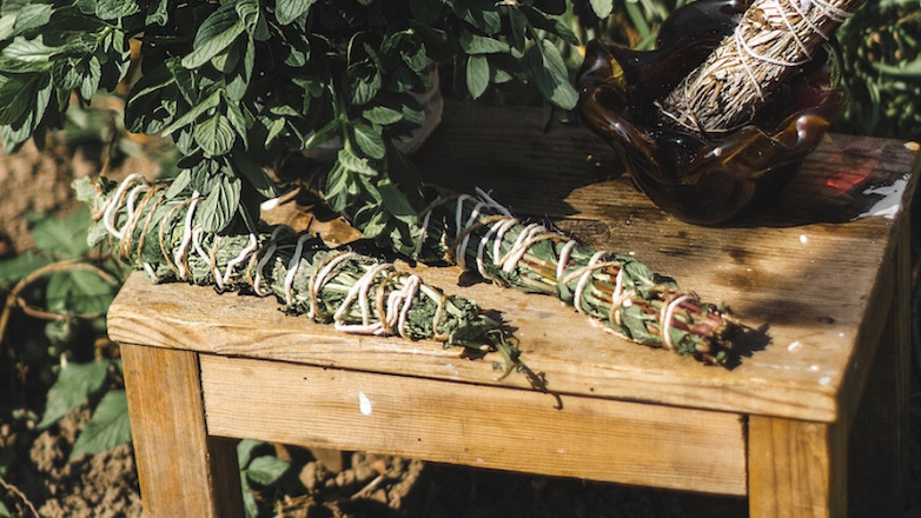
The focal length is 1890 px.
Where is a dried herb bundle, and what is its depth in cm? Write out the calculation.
Pixel: (563, 273)
Opposite edges: (284, 171), (740, 340)
Span in pixels = √((740 − 284)² + (340 − 171)²) = 486 px
Real span ≈ 20.0 cm
Depth = focal length × real span / span in pixels = 1890 × 20.0 / 486 = 77.8 cm
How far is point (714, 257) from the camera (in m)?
0.803
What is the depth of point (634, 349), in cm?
75.2
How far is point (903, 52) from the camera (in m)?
1.055
